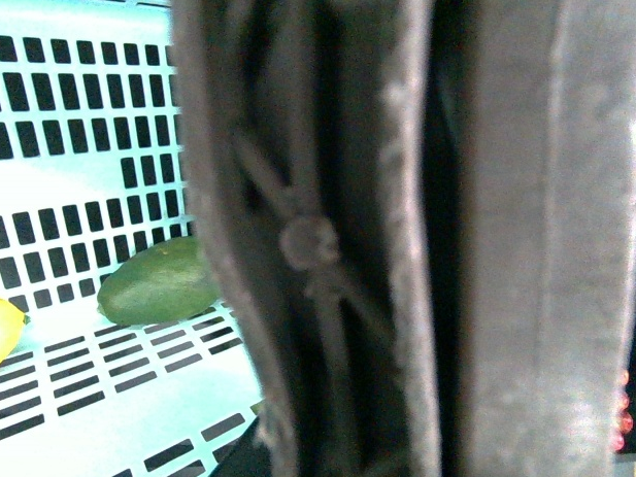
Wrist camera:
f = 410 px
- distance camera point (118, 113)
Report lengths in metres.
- 0.268 m
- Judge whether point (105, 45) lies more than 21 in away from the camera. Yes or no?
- no
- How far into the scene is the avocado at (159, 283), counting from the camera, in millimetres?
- 283 mm
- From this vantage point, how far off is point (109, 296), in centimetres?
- 28.5 cm
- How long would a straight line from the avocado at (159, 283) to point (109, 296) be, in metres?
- 0.037 m
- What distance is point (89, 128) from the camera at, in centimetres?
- 26.0 cm
